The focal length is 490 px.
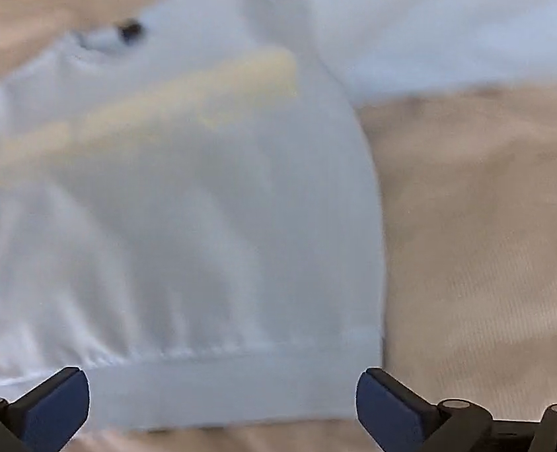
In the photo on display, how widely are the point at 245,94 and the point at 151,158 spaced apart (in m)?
0.119

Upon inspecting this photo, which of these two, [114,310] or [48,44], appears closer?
[114,310]

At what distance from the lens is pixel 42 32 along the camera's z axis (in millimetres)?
670

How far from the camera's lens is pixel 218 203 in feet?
1.412

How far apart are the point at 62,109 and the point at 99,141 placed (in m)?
0.100

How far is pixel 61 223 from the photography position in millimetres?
451

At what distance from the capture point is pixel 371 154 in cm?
45.3

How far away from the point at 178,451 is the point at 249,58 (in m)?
0.409

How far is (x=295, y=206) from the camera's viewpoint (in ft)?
1.375

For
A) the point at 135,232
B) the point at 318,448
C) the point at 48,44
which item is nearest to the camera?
the point at 318,448

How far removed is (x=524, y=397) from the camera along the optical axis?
311mm

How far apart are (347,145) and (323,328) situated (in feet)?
0.591

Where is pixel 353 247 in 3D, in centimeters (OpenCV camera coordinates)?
(6.0, 1.7, 39.1)

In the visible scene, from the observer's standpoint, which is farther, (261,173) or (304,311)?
(261,173)

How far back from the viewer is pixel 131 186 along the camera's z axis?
462 mm

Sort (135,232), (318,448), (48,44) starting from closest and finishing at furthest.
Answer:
1. (318,448)
2. (135,232)
3. (48,44)

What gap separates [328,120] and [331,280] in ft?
0.563

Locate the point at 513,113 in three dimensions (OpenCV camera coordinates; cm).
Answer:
(23.8, -11.6, 44.9)

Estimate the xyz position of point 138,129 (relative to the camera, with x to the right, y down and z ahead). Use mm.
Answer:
(-150, -106, 512)

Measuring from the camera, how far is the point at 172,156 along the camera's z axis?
0.478 m

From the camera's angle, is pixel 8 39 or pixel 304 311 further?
pixel 8 39

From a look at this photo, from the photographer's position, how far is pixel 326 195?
1.389ft

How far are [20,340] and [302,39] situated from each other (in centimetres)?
43.0
